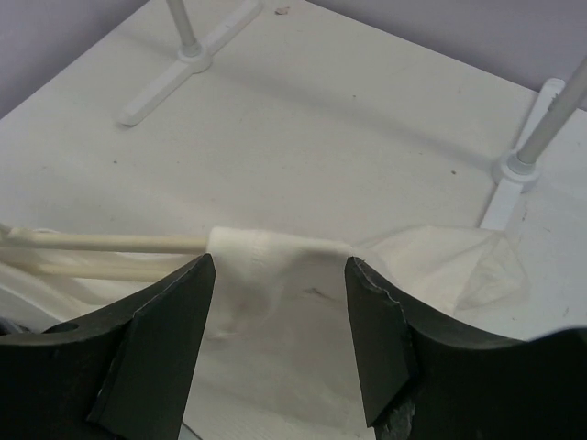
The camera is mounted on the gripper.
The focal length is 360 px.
Of the spot at pixel <31, 125> and the spot at pixel <475, 155>, the one in front from the camera's view is the spot at pixel <475, 155>.
Comparing the spot at pixel <218, 370> with the spot at pixel <91, 401>, the object at greater depth is the spot at pixel <218, 370>.
The camera sees the spot at pixel <131, 299> at a depth of 3.8 inches.
The spot at pixel <527, 228> has a depth from the camera of 19.2 inches.
The camera is separated from the spot at pixel <299, 218> by 20.4 inches.
